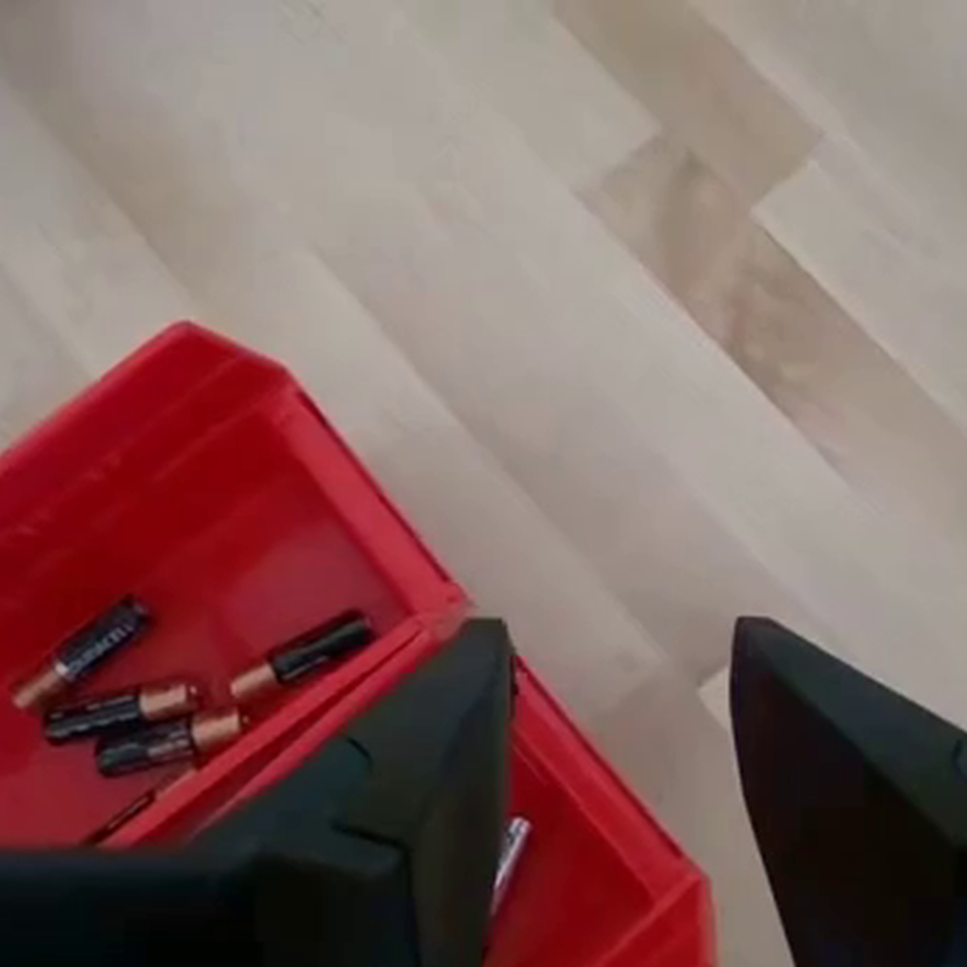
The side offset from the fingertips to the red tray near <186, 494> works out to 13cm to the left.
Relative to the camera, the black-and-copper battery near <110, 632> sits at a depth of 31cm.
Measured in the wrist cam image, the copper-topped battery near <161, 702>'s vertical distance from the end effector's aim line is 11cm down.
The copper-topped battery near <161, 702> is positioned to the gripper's left.
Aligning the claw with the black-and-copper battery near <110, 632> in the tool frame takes 16cm to the left and 9cm down.
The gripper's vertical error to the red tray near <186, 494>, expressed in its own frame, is 5cm down.
